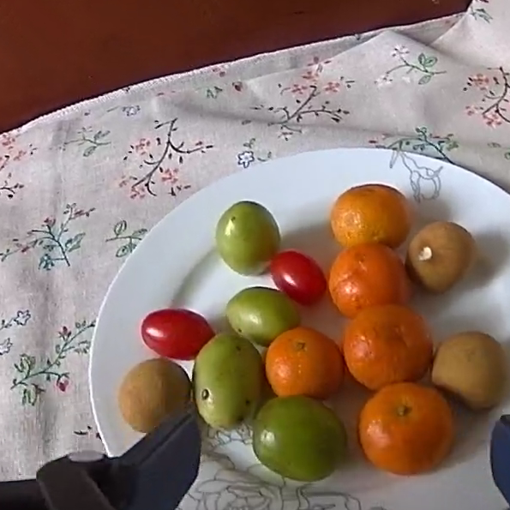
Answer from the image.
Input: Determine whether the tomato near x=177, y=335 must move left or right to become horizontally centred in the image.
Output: right
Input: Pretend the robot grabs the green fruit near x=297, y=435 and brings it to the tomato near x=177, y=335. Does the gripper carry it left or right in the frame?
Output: left
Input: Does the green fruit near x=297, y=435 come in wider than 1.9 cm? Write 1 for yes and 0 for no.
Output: 1
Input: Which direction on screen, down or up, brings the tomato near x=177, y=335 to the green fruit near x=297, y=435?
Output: down
